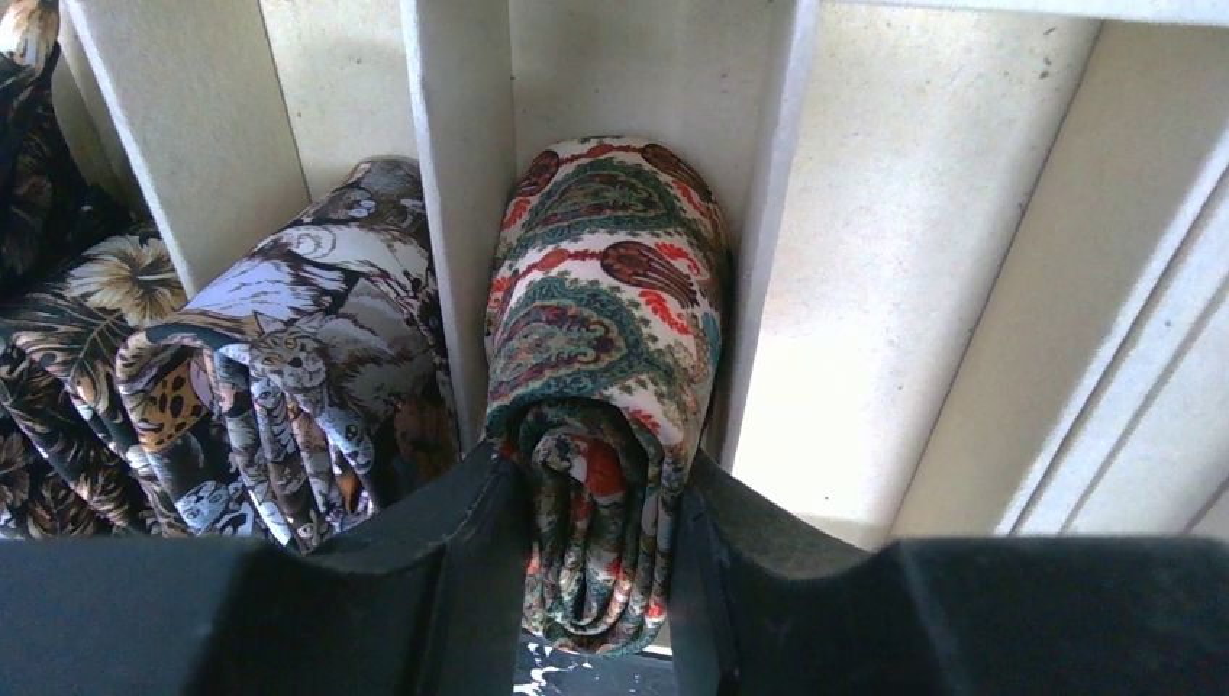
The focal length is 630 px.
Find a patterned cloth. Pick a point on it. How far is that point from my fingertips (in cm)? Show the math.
Where the fingertips would meet: at (593, 428), depth ≈ 14.9 cm
Patterned cloth: at (612, 254), depth ≈ 11.3 cm
Forward = object depth - fingertip depth = 11.3 - 14.9 = -3.6 cm
Right of the fingertips ≈ 0.4 cm
Down from the fingertips ≈ -3.5 cm
Distance = sqrt(forward^2 + right^2 + down^2) = sqrt((-3.6)^2 + 0.4^2 + (-3.5)^2) = 5.0 cm
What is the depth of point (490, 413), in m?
0.109
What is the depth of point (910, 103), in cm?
12.6
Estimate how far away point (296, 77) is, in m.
0.145
